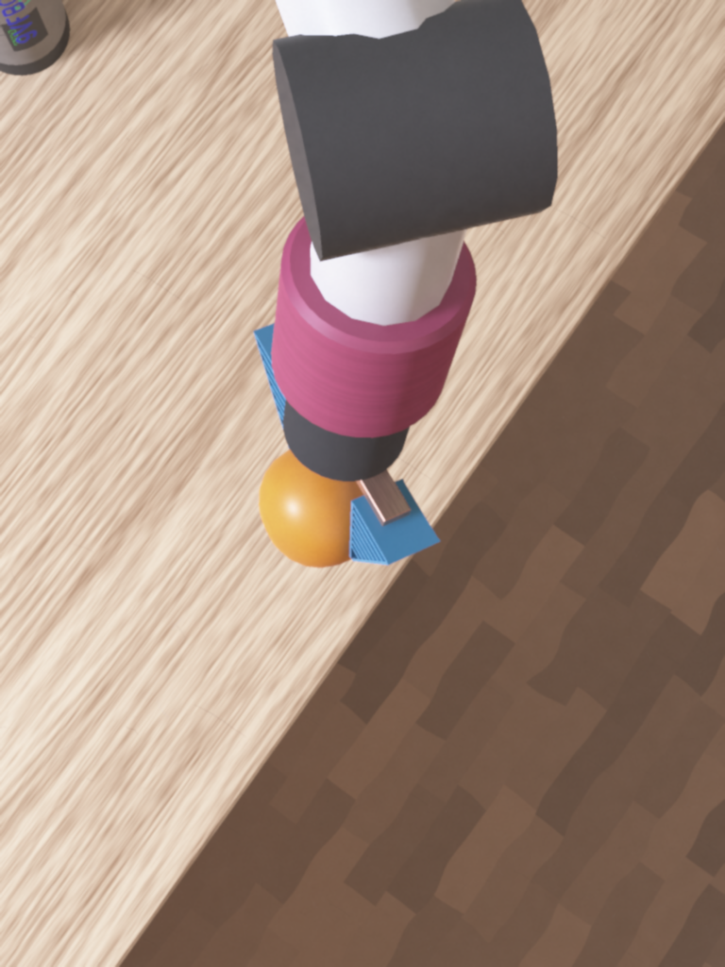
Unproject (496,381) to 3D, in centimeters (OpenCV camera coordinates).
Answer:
(8.5, -6.4, 77.3)

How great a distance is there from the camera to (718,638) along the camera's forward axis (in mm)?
1658

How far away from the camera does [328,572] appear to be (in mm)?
753

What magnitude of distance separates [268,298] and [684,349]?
1.068 meters

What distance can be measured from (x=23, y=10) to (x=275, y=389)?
0.308 metres

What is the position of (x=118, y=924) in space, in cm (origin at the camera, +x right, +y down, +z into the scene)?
(-14.5, 26.1, 72.1)

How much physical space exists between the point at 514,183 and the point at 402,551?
207mm

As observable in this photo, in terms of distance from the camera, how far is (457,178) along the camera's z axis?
0.357m

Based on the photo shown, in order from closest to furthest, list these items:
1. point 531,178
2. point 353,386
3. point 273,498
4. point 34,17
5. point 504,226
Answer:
point 531,178 < point 353,386 < point 273,498 < point 34,17 < point 504,226

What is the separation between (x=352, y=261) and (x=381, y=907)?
4.420 ft

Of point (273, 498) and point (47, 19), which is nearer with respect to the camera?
point (273, 498)

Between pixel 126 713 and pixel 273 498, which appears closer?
pixel 273 498

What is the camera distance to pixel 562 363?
1.700 meters

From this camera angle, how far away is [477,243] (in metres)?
0.784

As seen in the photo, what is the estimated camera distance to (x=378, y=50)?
0.350 m

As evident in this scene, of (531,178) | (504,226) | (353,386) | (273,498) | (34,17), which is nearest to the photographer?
(531,178)

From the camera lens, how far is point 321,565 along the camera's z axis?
1.981 ft

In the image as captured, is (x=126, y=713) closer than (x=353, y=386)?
No

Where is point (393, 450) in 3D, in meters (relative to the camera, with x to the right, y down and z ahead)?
(0.013, -0.014, 0.526)

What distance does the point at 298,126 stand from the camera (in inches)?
13.65

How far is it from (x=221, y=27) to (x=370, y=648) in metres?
0.995

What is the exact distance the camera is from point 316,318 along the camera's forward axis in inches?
16.88

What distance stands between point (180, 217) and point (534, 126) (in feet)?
1.519
